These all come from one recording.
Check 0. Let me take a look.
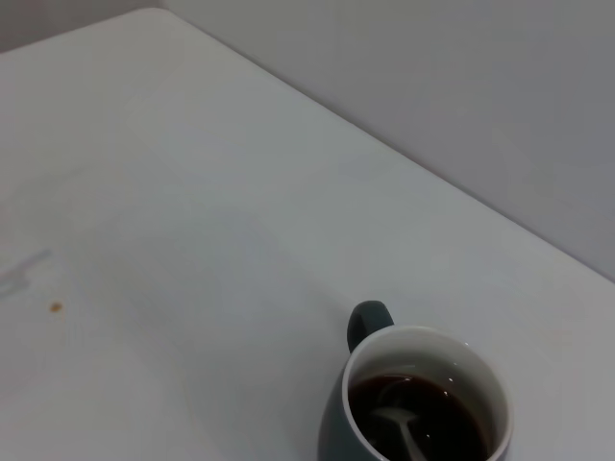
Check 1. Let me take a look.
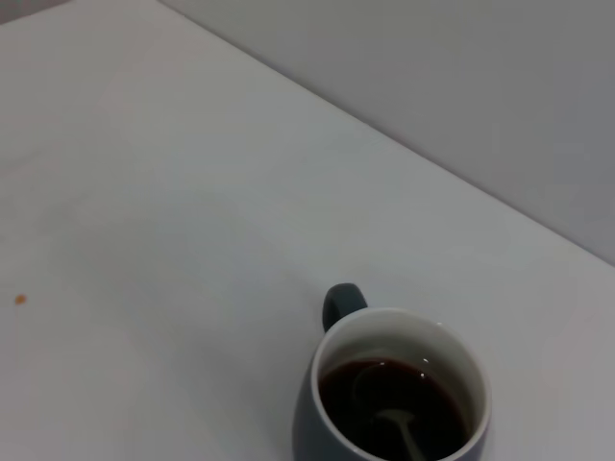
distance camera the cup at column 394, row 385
10.9 inches
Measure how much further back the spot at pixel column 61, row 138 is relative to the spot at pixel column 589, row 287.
2.9 inches
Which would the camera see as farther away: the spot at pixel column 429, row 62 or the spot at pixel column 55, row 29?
The spot at pixel column 55, row 29
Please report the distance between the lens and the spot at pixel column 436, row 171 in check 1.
19.1 inches
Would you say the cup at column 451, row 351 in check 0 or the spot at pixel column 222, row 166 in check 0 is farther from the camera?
The spot at pixel column 222, row 166 in check 0
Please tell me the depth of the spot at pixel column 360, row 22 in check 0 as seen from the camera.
18.9 inches
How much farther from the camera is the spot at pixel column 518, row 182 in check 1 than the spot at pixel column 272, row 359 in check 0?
2.5 inches
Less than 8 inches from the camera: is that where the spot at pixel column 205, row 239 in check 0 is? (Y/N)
N
